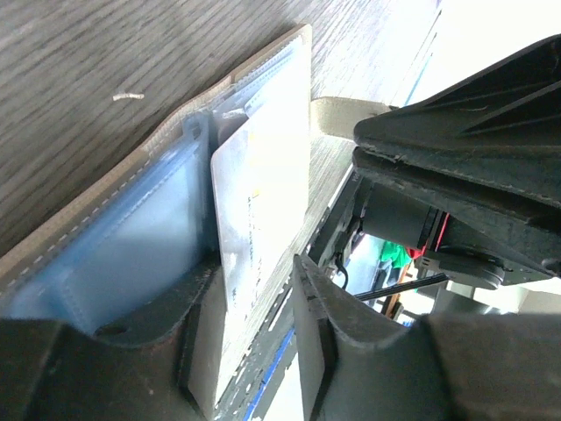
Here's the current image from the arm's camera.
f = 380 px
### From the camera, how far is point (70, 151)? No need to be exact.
about 80mm

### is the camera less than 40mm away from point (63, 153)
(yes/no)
no

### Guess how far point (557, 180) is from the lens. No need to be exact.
about 103mm

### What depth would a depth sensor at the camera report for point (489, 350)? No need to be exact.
about 33mm

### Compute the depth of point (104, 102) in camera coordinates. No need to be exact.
about 84mm

